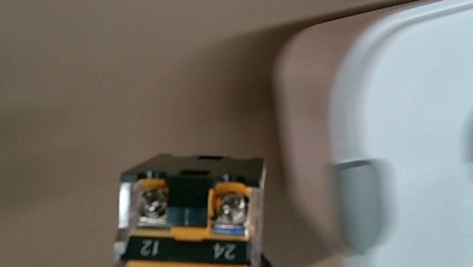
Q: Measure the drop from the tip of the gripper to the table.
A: 24.2 cm
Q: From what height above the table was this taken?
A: 38.2 cm
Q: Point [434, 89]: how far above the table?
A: 15.4 cm
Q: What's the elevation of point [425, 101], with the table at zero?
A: 15.4 cm
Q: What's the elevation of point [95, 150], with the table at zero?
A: 0.0 cm
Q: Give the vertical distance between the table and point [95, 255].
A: 0.0 cm
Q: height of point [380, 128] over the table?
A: 15.4 cm
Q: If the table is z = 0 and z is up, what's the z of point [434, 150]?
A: 15.5 cm
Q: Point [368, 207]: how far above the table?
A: 15.6 cm
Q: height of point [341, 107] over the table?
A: 15.2 cm
